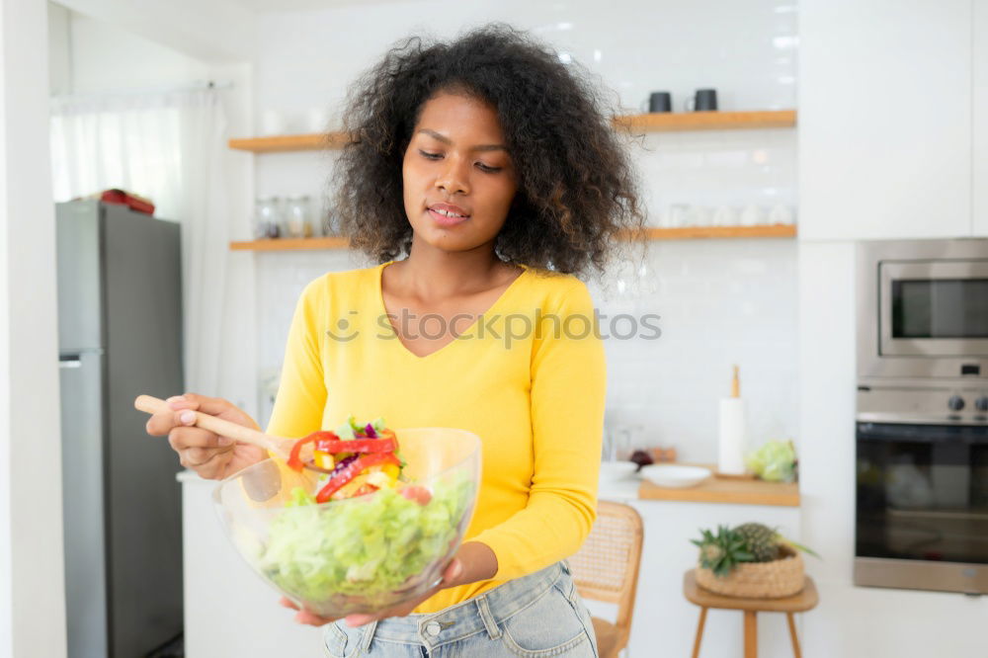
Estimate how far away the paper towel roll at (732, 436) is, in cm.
307.8
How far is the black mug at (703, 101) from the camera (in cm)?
335.4
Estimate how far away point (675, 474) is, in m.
3.061
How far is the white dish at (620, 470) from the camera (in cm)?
316.8
